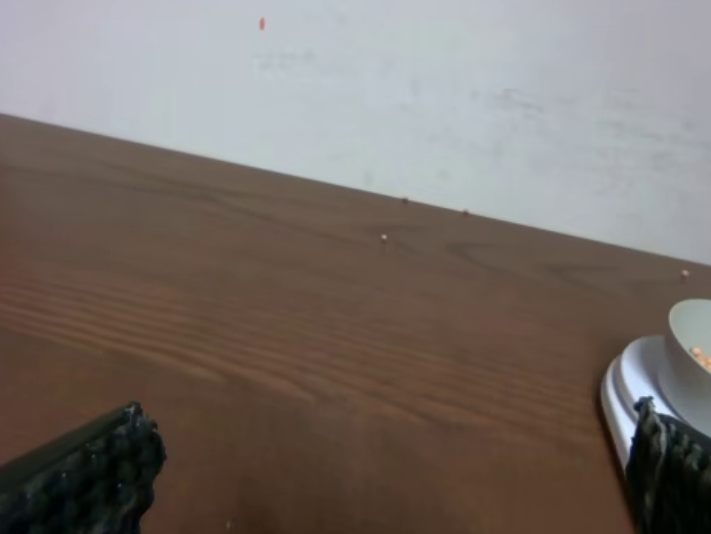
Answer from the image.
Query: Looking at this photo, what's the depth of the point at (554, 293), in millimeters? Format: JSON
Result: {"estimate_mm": 478}
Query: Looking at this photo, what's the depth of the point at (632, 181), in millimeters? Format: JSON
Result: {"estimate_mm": 560}
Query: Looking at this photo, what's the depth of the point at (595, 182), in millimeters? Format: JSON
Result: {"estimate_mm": 568}
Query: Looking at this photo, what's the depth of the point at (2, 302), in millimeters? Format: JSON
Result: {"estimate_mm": 362}
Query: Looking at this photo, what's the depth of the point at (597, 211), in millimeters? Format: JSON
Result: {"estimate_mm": 585}
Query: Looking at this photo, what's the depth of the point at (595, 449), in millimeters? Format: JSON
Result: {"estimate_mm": 314}
